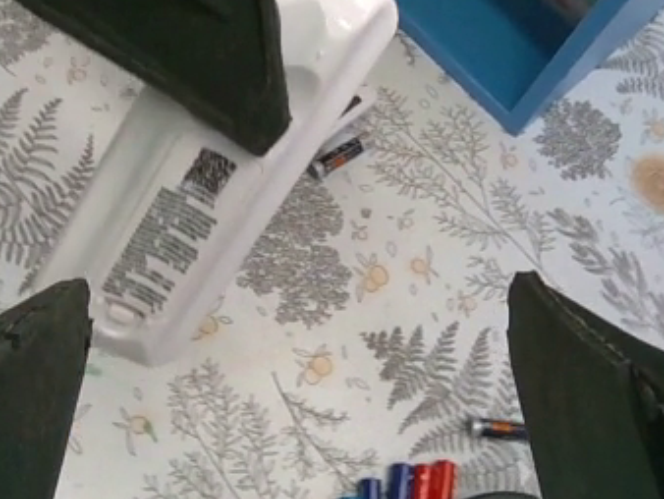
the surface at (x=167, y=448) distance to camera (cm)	36.3
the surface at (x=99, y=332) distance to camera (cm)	21.8
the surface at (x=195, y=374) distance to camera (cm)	37.9
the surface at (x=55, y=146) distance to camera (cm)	40.8
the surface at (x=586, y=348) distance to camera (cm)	11.1
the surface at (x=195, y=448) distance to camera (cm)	36.6
